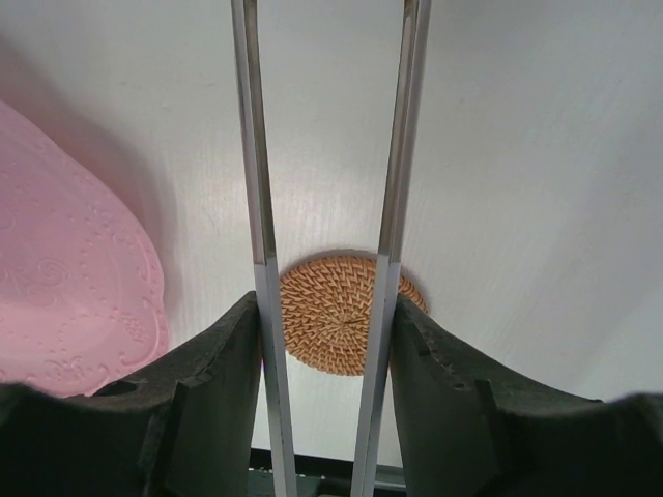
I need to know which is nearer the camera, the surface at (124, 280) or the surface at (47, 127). surface at (47, 127)
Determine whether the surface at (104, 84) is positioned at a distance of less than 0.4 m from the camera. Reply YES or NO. YES
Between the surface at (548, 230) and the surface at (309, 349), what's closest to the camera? surface at (548, 230)
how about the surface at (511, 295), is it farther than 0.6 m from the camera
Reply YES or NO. NO
